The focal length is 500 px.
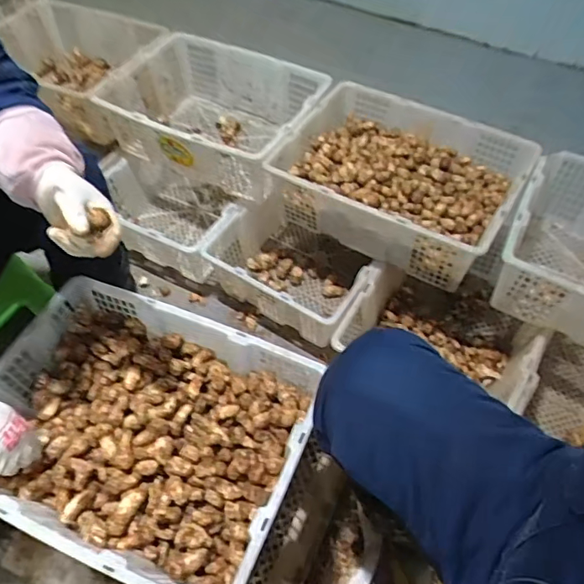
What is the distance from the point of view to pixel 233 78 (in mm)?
1426

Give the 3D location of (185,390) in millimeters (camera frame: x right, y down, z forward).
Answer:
(-177, 163, 821)

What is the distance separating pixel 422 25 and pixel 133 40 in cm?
117.6

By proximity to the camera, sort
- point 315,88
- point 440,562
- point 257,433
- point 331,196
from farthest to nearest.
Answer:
point 315,88 > point 331,196 > point 257,433 > point 440,562

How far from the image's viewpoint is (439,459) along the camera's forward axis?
53.8 centimetres

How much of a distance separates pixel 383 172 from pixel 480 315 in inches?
17.08

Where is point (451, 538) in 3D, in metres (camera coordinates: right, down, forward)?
(0.172, 0.266, 0.535)

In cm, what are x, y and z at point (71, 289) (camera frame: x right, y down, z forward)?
(-38.6, -0.5, 87.0)

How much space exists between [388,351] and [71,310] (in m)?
0.57

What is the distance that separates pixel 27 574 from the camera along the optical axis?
91.9 centimetres

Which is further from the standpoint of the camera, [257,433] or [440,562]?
[257,433]

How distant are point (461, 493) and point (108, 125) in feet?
4.02

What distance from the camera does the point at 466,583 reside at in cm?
53.2

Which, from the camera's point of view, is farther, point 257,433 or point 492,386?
point 492,386

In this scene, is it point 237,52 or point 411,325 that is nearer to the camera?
point 411,325

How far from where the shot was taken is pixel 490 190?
1.12 m

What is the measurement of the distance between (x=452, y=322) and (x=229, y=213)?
0.60m

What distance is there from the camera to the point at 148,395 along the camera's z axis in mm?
780

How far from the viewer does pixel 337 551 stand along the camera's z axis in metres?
0.93

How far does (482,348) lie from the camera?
1.14 metres

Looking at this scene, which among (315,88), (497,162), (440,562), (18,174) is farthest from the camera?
(315,88)

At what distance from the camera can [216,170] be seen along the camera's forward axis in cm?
122.2

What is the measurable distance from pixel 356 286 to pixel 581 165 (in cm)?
54.0
